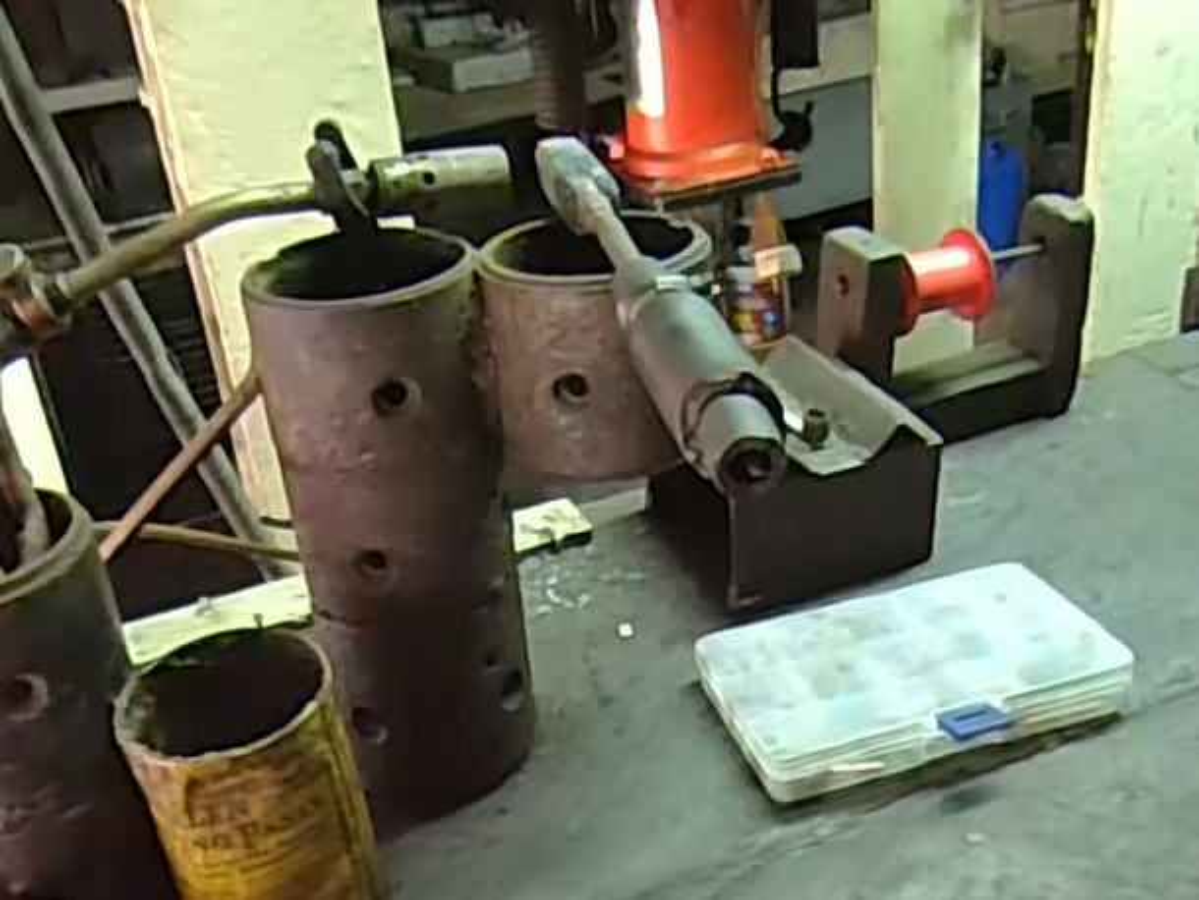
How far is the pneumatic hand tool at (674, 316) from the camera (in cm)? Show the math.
Edges: (574, 138), (761, 486)
Real span parallel to the image plane ≈ 13.4 cm
Span in the image = √((761 - 574)² + (486 - 138)²) = 395 px
Focal length ≈ 1270 px
Distance from the camera = focal length × real span / span in the image = 1270 × 13.4 / 395 = 43.1 cm
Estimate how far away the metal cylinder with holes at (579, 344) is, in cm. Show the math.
Edges: (624, 211), (624, 479)
Real span parallel to the image plane ≈ 10.5 cm
Span in the image = 479 - 211 = 268 px
Distance from the camera = focal length × real span / span in the image = 1270 × 10.5 / 268 = 49.8 cm
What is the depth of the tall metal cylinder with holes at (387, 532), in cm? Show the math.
Edges: (337, 231), (444, 815)
Real span parallel to the image plane ≈ 25.0 cm
Span in the image = √((444 - 337)² + (815 - 231)²) = 594 px
Distance from the camera = focal length × real span / span in the image = 1270 × 25.0 / 594 = 53.5 cm
